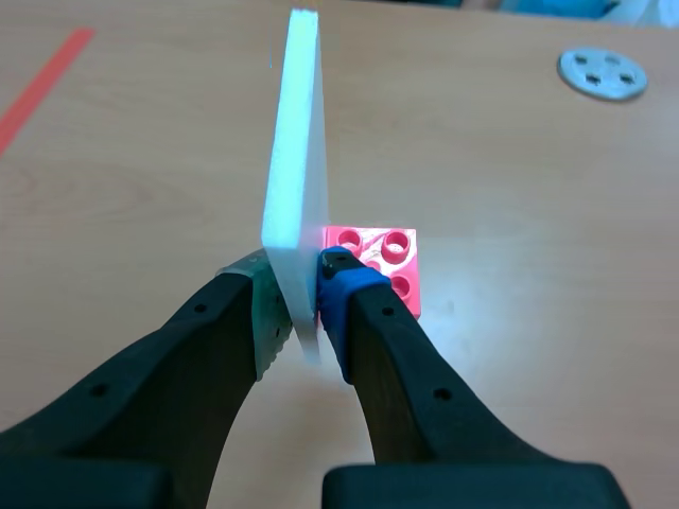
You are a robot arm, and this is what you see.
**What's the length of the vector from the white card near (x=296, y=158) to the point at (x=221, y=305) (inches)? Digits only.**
1.4

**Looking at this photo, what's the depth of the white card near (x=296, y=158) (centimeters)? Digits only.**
7.7

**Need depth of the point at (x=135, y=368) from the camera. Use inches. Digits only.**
2.6

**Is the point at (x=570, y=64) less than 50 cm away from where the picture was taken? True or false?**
true

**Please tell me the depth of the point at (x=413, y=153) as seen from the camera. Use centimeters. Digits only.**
31.9

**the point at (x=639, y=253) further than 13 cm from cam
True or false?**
true

